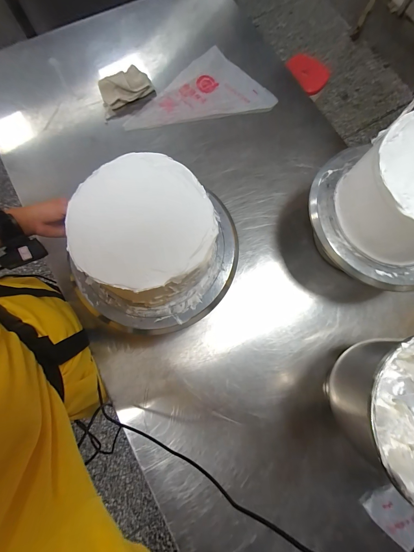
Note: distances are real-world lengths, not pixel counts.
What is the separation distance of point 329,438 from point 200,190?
55.0cm

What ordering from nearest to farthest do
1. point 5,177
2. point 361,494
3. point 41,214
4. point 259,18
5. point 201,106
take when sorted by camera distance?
point 41,214, point 361,494, point 201,106, point 5,177, point 259,18

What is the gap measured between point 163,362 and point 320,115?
2.389ft

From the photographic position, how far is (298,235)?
1.974 feet

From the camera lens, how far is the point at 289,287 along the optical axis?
23.00 inches

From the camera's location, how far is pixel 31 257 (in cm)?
44.9

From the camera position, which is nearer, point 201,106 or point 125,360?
point 125,360

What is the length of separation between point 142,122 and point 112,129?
0.261 ft

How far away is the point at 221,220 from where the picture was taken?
0.46 m

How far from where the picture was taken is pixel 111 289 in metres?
0.42

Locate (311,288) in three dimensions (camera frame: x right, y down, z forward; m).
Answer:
(0.244, 0.029, 0.584)

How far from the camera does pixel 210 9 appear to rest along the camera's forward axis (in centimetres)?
77.4

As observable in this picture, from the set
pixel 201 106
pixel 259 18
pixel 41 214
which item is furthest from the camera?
pixel 259 18

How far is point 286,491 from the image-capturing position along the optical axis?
1.609 feet

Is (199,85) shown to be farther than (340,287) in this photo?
Yes

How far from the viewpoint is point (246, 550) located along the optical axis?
0.46 meters

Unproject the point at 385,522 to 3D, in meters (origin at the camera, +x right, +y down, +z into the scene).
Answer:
(0.331, 0.456, 0.464)

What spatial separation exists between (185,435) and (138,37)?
1080 mm

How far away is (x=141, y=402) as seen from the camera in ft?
1.66

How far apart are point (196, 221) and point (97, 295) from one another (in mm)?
218

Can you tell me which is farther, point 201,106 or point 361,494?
point 201,106

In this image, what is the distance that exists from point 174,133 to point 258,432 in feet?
2.38

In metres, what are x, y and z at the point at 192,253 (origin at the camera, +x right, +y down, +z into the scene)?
(-0.019, -0.029, 0.331)
